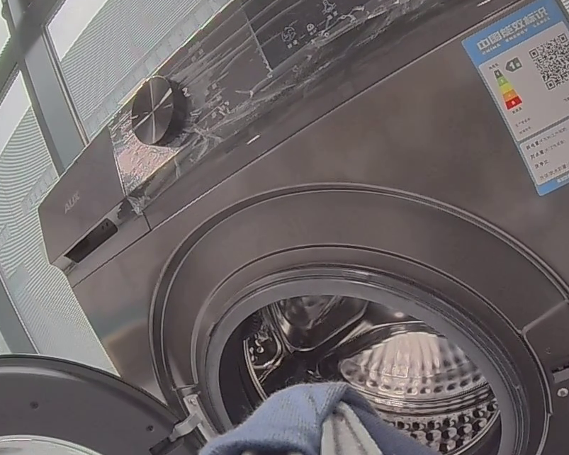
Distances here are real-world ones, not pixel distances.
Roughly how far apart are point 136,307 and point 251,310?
0.16m

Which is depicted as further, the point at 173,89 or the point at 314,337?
the point at 314,337

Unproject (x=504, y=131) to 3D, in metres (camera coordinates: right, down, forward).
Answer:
(0.137, -0.059, 0.202)

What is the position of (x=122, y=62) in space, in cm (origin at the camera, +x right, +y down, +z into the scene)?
(-66.6, -65.9, 134.3)

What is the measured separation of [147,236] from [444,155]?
283mm

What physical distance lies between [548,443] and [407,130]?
29.1 centimetres

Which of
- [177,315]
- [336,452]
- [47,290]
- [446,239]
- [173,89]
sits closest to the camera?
[336,452]

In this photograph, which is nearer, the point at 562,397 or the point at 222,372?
the point at 562,397

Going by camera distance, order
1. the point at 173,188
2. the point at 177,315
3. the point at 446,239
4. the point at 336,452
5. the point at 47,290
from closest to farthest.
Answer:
1. the point at 336,452
2. the point at 446,239
3. the point at 173,188
4. the point at 177,315
5. the point at 47,290

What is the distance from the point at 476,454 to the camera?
33.2 centimetres

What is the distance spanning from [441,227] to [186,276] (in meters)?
0.24

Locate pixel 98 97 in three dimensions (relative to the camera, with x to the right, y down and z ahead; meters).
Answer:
(-0.806, -0.550, 1.437)

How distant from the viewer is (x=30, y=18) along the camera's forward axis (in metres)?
1.44

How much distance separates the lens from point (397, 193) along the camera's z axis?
0.806 ft

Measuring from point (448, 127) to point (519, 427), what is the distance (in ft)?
0.82

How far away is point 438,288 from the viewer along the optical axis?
261mm

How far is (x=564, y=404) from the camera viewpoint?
23.2 cm

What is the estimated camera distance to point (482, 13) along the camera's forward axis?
0.19 meters

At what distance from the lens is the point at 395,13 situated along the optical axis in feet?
0.67

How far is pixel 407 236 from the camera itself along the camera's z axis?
0.26 metres

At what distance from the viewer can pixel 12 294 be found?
2.22m

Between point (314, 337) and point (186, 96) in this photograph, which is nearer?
point (186, 96)

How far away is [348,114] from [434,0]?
0.308ft
